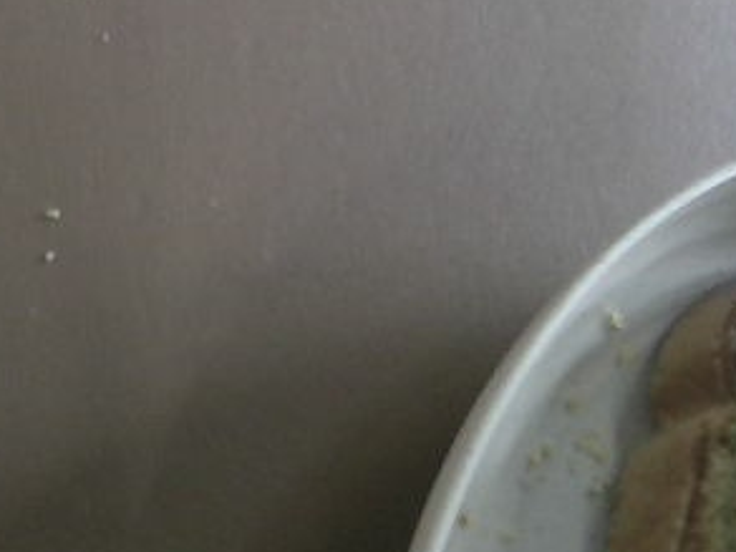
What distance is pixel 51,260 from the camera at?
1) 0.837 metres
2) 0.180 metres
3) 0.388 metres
2
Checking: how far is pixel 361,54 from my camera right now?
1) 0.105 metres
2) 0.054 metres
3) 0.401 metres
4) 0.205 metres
4
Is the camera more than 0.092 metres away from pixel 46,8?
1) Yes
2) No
1
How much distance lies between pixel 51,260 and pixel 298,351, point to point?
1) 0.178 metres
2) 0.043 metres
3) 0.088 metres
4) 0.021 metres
2
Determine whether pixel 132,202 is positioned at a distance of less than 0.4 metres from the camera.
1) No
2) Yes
2
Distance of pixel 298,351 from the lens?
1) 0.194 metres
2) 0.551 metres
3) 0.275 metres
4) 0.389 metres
1
